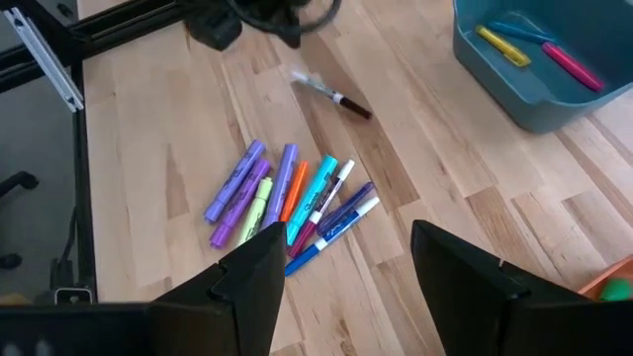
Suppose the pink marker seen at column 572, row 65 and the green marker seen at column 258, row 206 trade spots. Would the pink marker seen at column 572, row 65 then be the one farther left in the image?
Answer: yes
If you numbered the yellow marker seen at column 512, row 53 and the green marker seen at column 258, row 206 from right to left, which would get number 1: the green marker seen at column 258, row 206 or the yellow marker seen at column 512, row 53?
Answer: the yellow marker
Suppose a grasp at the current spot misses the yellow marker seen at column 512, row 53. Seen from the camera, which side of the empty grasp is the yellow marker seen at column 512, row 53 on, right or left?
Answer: right
